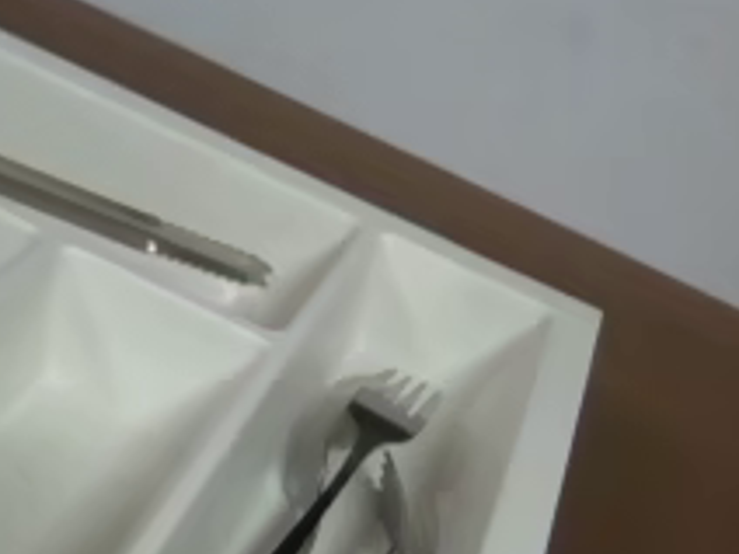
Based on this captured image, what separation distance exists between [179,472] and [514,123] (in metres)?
0.374

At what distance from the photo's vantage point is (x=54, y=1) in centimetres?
65.0

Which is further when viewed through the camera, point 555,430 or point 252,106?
point 252,106

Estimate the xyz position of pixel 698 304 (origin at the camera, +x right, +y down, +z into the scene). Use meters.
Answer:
(0.168, 0.015, 0.614)

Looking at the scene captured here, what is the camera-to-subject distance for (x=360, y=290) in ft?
1.399

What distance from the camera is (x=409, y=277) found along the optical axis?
0.436 m

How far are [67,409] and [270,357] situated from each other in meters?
0.073

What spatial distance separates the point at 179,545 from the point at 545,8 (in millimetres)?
393

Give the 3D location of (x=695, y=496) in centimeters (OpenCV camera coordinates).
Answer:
(12.6, 8.7, 45.9)

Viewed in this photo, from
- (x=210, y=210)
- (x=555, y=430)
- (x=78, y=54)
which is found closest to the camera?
(x=555, y=430)

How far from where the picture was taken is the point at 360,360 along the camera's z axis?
444mm

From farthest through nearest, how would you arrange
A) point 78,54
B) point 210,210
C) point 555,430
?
point 78,54 > point 210,210 > point 555,430

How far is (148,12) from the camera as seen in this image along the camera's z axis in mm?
657

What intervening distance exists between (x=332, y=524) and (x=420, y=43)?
1.100ft

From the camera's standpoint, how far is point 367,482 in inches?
14.65

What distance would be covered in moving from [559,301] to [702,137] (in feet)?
0.665

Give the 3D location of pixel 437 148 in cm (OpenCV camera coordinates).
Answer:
(3.5, -7.1, 64.1)

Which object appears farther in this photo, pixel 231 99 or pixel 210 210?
pixel 231 99

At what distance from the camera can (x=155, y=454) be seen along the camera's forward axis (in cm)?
35.9

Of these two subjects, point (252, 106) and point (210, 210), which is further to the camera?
point (252, 106)

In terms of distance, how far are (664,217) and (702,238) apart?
0.87 inches

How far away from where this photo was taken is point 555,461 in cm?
34.8

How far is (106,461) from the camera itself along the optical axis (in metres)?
0.350
